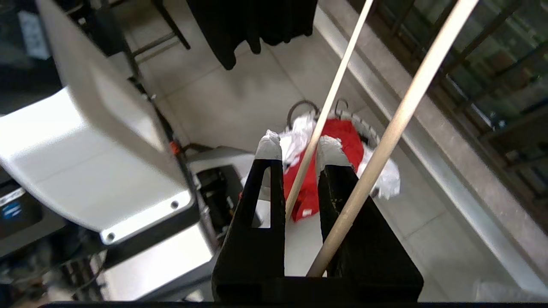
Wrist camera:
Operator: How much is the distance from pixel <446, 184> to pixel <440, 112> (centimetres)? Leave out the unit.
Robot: 33.4
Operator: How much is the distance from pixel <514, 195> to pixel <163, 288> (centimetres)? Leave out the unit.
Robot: 119.9
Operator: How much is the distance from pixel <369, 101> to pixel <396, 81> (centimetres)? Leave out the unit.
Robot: 25.4
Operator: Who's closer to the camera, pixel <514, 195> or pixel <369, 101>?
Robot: pixel <514, 195>
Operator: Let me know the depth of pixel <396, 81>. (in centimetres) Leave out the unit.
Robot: 116.1
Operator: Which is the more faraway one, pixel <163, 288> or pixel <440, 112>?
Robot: pixel <440, 112>
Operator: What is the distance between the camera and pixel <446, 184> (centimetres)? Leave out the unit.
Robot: 123.1
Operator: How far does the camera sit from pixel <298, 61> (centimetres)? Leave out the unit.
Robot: 151.5
